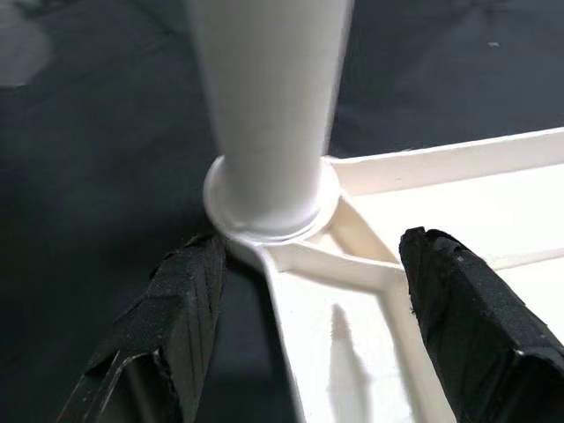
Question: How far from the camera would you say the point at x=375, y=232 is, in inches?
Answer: It's 6.2 inches away.

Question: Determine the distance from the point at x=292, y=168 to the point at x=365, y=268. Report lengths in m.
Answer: I'd say 0.055 meters.

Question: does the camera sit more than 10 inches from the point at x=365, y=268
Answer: No.

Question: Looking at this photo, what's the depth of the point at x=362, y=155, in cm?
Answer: It's 19.1 centimeters away.

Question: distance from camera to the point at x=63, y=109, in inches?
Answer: About 8.0 inches from the camera.

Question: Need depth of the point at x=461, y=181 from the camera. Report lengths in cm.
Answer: It's 19.6 centimeters away.

